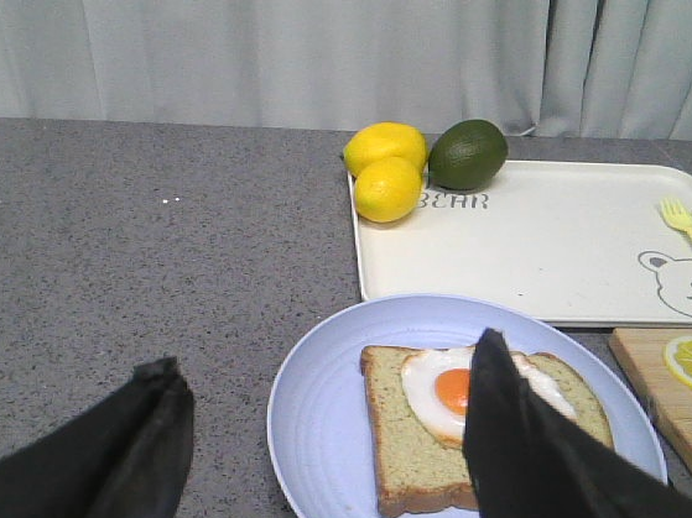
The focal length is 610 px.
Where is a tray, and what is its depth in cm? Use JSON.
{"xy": [566, 244], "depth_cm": 56.1}
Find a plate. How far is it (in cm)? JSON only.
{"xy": [318, 420], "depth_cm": 37.5}
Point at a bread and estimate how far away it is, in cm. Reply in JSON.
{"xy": [420, 475], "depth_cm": 32.9}
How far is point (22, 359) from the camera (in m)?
0.414
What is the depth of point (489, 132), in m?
0.603
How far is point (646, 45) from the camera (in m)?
0.709
